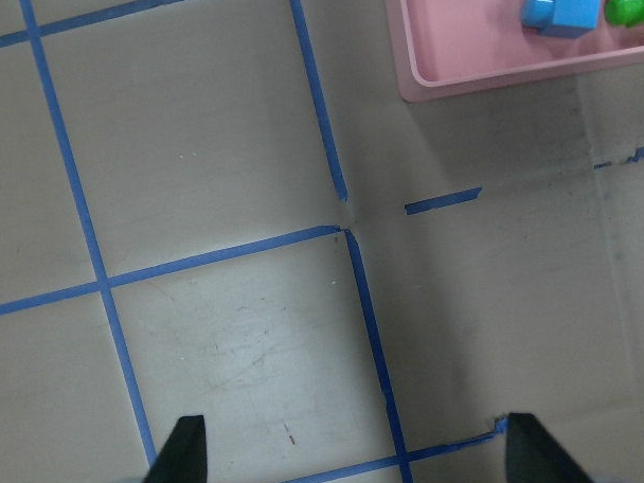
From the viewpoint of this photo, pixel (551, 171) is 46.4 cm away.
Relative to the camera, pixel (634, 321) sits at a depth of 47.7 cm.
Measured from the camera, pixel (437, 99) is 46.0 cm away.
